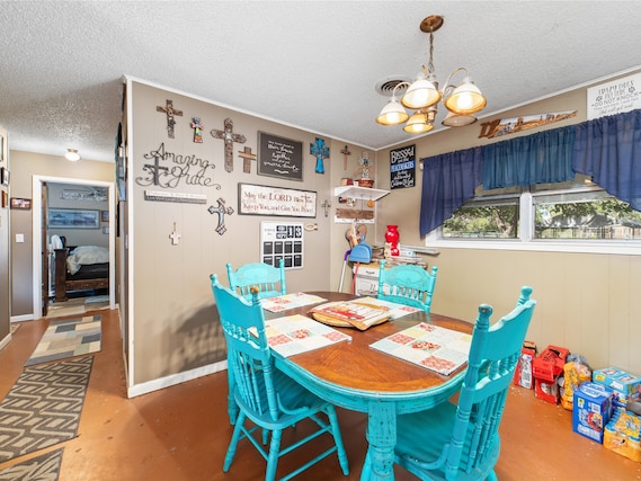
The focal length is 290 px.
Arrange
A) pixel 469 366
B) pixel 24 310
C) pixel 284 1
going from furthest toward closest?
1. pixel 24 310
2. pixel 284 1
3. pixel 469 366

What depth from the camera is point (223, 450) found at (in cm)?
168

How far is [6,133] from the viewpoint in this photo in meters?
3.27

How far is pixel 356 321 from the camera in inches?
59.1

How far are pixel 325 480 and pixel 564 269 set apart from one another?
2.31 m

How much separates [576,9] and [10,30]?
10.1 ft

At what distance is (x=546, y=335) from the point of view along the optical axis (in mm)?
2394

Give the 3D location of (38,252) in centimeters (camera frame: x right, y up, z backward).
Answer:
(-386, -17, -405)

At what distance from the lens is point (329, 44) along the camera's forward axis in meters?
1.78

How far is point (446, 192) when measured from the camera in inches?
118

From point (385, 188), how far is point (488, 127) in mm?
1350

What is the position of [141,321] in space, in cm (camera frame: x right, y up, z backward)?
(-139, -63, -228)

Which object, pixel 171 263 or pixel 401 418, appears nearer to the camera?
pixel 401 418

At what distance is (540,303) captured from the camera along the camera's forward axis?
2.42 metres

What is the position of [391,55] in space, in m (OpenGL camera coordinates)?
(0.46, 1.20, -1.88)

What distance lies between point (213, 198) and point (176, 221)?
0.37 m

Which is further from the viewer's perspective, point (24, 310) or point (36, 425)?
point (24, 310)

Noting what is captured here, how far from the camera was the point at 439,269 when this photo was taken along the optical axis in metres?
3.16

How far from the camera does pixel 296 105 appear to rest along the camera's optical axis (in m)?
2.64

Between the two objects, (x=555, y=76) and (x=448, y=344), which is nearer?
(x=448, y=344)

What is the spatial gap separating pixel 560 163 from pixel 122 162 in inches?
142

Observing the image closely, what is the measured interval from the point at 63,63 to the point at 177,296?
181 cm

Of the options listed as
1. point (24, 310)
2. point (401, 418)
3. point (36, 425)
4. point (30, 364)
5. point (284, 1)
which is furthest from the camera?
point (24, 310)
